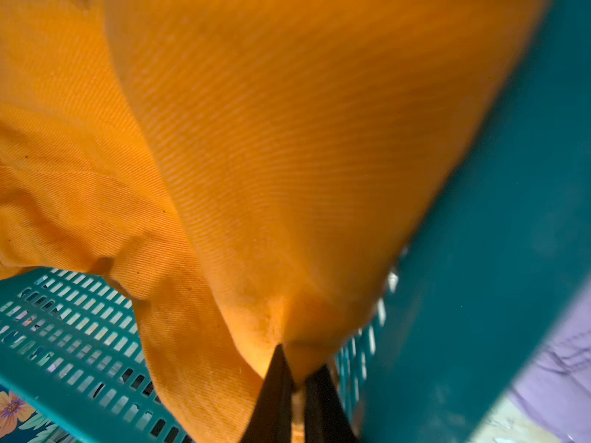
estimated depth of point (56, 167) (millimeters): 149
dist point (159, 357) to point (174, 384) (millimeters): 19
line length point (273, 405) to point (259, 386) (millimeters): 83
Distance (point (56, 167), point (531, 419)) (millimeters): 326
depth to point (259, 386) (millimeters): 137
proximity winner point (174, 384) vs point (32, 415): point (174, 384)
